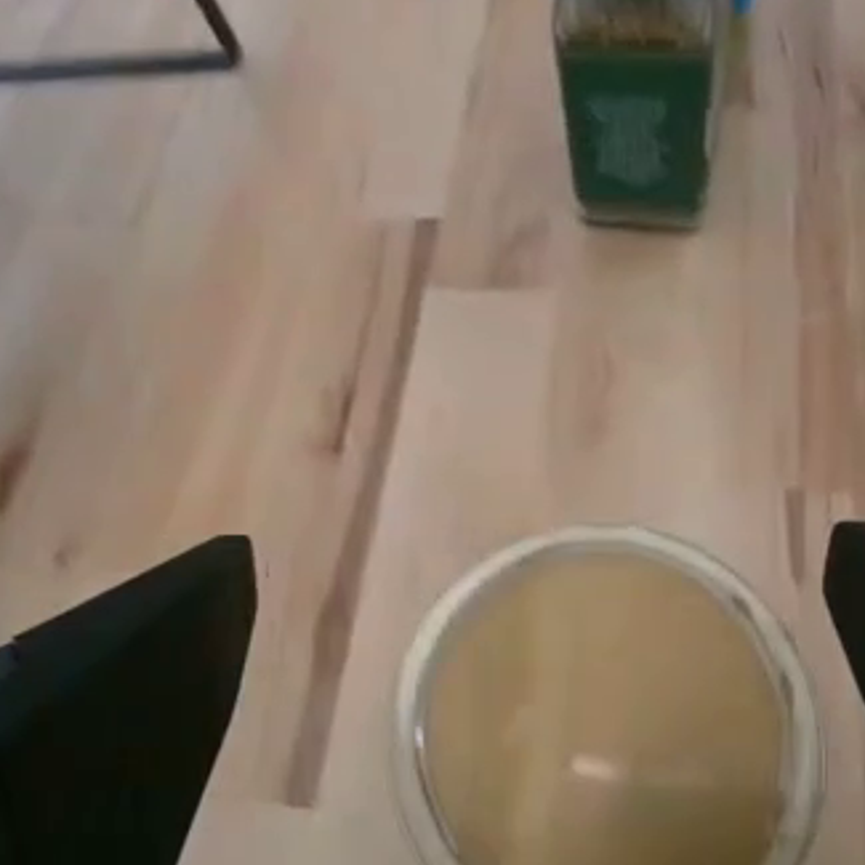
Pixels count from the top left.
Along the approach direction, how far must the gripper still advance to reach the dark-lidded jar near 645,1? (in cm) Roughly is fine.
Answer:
14
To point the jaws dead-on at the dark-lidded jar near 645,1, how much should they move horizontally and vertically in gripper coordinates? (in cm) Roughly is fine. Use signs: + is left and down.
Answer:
-3, -8
